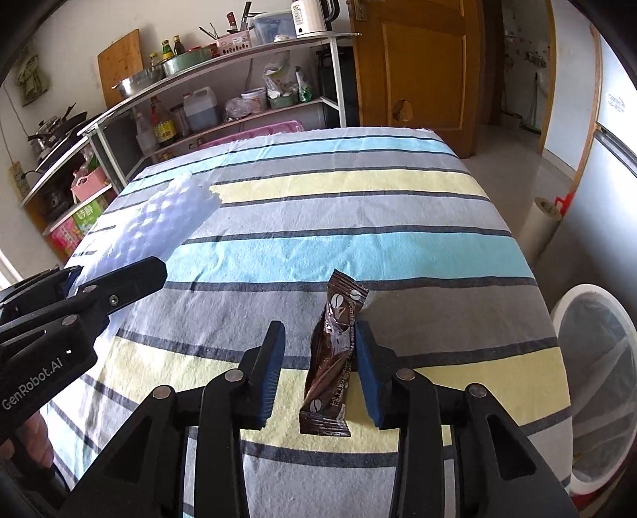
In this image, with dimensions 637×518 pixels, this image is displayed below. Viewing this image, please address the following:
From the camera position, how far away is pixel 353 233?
0.186 metres

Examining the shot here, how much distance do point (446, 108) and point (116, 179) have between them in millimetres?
1671

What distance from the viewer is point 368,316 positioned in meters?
0.139

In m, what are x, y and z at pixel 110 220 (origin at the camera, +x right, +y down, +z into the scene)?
(-0.342, -0.079, 0.294)

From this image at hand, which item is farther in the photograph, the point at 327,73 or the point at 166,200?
the point at 327,73

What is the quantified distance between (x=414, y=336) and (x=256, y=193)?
0.204m

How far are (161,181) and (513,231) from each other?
48.94 inches

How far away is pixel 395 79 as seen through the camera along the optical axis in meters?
0.849

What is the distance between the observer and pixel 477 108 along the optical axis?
3.229ft

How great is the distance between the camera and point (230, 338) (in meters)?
0.141

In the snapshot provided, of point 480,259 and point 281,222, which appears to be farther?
point 281,222

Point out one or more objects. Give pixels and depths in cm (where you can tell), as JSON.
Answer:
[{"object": "white bin", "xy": [597, 379]}, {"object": "tabletop", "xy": [358, 199], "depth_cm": 21.2}]

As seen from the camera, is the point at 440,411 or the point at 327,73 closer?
the point at 440,411

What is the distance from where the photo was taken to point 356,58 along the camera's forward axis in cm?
76.0

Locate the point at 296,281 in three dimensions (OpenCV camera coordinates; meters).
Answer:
(-0.013, 0.009, 0.163)

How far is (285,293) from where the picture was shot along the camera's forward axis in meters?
0.158

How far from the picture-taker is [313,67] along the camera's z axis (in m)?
0.973

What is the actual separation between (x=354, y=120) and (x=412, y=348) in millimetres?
1189
